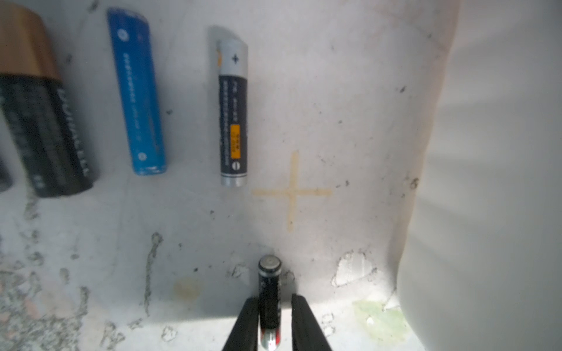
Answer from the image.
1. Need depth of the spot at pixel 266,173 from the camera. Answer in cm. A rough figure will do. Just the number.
8
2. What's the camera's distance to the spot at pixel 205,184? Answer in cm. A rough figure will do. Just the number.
8
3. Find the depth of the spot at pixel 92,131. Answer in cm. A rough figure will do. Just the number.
7
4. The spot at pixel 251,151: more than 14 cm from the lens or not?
no
